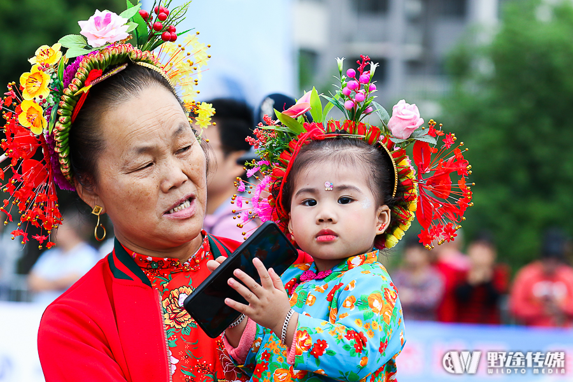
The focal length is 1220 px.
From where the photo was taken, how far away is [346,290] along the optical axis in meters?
4.05

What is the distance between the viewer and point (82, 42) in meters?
4.28

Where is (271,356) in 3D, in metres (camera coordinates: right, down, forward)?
(-0.05, 0.57, 4.20)

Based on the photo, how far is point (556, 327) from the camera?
13.8m

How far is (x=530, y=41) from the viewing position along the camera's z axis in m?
27.5

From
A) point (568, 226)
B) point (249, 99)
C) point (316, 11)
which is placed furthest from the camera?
point (316, 11)

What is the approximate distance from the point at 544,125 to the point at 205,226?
2032 cm

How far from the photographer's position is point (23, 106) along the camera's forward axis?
4223 mm

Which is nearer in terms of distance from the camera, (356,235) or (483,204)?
(356,235)

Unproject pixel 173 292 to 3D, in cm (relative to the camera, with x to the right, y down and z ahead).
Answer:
(-40, 36, 428)

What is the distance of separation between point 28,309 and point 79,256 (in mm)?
1978

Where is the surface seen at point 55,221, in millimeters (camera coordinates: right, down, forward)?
(-894, 117, 4707)

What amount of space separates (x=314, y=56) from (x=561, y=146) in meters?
27.9

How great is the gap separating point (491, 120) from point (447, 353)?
17.9 meters

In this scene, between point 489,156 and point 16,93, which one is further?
point 489,156

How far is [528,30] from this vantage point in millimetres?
27797

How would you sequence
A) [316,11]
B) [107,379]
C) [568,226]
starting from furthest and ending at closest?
[316,11] → [568,226] → [107,379]

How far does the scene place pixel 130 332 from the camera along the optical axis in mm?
3982

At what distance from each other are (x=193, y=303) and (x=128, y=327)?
1.13 feet

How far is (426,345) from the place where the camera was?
40.7 feet

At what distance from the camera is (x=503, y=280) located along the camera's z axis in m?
15.6

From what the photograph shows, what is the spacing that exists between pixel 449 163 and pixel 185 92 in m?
1.11

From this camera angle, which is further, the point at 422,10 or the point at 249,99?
the point at 422,10
